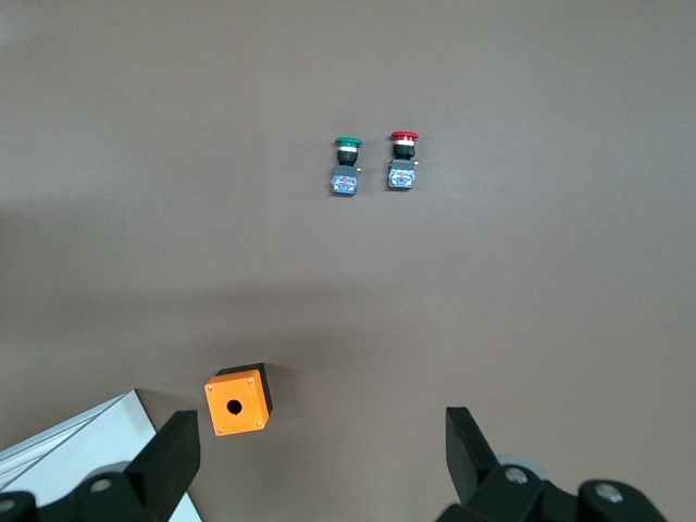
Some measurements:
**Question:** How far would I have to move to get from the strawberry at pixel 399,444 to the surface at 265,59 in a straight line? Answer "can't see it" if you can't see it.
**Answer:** can't see it

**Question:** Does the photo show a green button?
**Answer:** Yes.

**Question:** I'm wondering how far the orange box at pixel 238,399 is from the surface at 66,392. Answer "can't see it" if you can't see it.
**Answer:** About 30.5 cm, straight-line.

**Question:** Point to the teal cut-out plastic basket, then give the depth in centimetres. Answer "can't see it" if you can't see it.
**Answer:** can't see it

